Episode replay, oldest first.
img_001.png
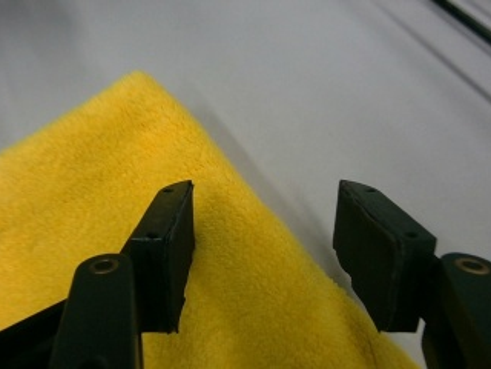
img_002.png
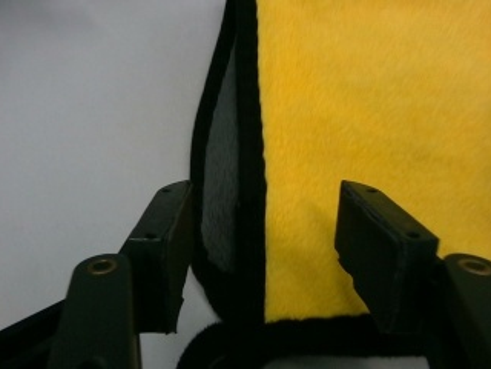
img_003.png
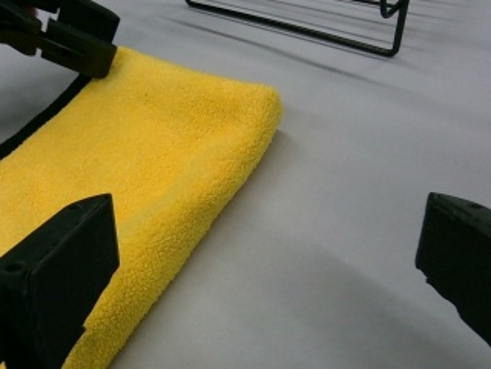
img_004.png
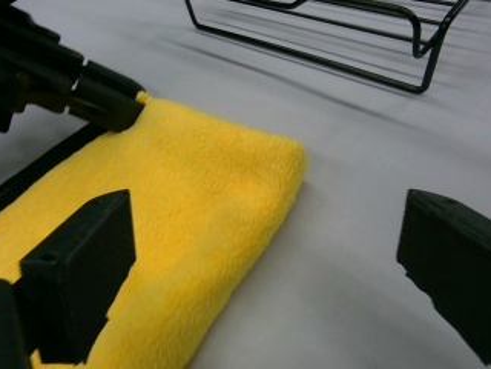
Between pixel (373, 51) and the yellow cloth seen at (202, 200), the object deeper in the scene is pixel (373, 51).
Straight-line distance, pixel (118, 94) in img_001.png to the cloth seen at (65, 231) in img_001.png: 6.6 cm.
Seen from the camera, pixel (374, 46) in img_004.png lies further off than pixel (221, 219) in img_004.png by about 8.3 cm.
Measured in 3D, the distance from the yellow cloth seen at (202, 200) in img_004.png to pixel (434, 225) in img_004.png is 10.1 cm.
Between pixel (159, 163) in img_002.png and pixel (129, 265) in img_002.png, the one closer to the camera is pixel (129, 265) in img_002.png.
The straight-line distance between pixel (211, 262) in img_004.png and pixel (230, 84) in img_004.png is 14.6 cm.
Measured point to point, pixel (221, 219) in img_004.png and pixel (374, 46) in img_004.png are 16.9 cm apart.
